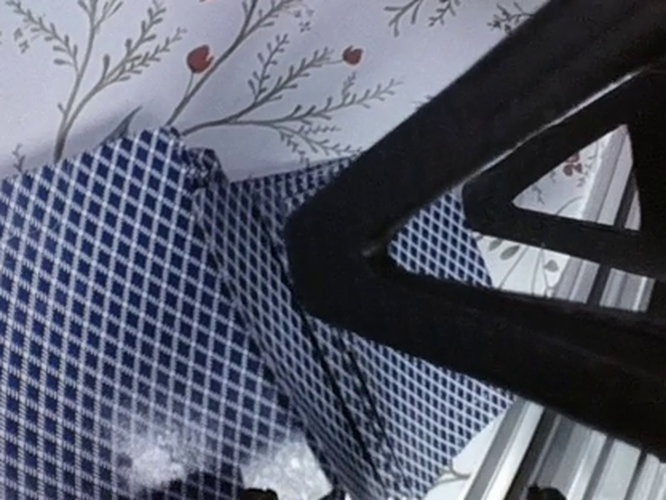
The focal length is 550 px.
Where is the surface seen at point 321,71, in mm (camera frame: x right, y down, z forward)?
(-4, -51, 150)

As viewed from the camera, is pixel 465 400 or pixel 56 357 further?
pixel 465 400

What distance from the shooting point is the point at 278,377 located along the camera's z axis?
0.333 feet

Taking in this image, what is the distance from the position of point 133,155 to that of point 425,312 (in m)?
0.066

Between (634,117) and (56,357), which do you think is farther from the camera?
(634,117)

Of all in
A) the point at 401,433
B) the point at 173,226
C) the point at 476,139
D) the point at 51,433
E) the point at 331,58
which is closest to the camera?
the point at 476,139

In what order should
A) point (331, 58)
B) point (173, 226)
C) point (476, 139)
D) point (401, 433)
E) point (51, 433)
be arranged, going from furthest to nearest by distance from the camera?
1. point (331, 58)
2. point (401, 433)
3. point (173, 226)
4. point (51, 433)
5. point (476, 139)

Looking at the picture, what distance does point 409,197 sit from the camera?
64 millimetres

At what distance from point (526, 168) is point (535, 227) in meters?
0.018

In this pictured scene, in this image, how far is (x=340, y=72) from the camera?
0.500 feet

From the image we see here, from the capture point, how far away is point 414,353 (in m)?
0.068

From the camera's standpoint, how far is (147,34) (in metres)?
0.126

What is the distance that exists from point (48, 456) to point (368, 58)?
0.134 m

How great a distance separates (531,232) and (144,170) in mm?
109

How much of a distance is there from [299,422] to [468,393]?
0.058 m

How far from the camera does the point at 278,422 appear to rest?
3.95 inches

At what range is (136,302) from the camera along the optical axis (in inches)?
3.65

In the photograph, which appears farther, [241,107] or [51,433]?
[241,107]

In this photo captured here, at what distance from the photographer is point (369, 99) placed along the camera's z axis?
0.156 metres

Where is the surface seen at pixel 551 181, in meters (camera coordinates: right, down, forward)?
(0.081, -0.026, 0.190)

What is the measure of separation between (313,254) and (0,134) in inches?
3.31

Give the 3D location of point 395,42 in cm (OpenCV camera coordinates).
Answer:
(1.9, -6.6, 16.3)

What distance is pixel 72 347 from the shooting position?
0.085 meters
